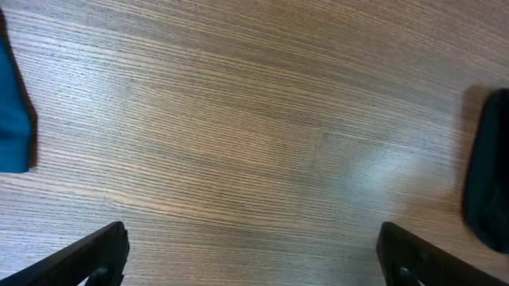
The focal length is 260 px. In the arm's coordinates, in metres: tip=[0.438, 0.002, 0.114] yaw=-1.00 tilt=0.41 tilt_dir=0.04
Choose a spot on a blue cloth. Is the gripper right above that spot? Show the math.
Blue cloth: pixel (12, 119)
Where the gripper would land: (221, 168)
Gap right in the picture ≈ -0.142 m
Gap up in the picture ≈ 0.040 m
Picture right, in the arm's axes = (cos(yaw), sin(yaw)) = (cos(-1.00), sin(-1.00)) = (0.540, -0.841)
Picture up, in the arm's axes = (-sin(yaw), cos(yaw)) = (0.841, 0.540)
Move = gap right × picture right + gap up × picture up = -0.142 × (0.540, -0.841) + 0.040 × (0.841, 0.540) = (-0.043, 0.141) m
Goal = tip + move = (0.438, 0.002) + (-0.043, 0.141) = (0.395, 0.143) m
Length of the move = √((-0.043)² + 0.141²) = 0.147 m
Lined up (within 0.02 m)? 0.147 ≥ 0.02, so no
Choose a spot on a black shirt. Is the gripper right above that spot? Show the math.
Black shirt: pixel (487, 175)
Where the gripper would land: (221, 168)
Gap right in the picture ≈ 0.285 m
Gap up in the picture ≈ -0.018 m
Picture right, in the arm's axes = (cos(yaw), sin(yaw)) = (cos(-1.00), sin(-1.00)) = (0.540, -0.841)
Picture up, in the arm's axes = (-sin(yaw), cos(yaw)) = (0.841, 0.540)
Move = gap right × picture right + gap up × picture up = 0.285 × (0.540, -0.841) + (-0.018) × (0.841, 0.540) = (0.139, -0.249) m
Goal = tip + move = (0.438, 0.002) + (0.139, -0.249) = (0.577, -0.247) m
Length of the move = √(0.139² + (-0.249)²) = 0.285 m
Lined up (within 0.02 m)? 0.285 ≥ 0.02, so no
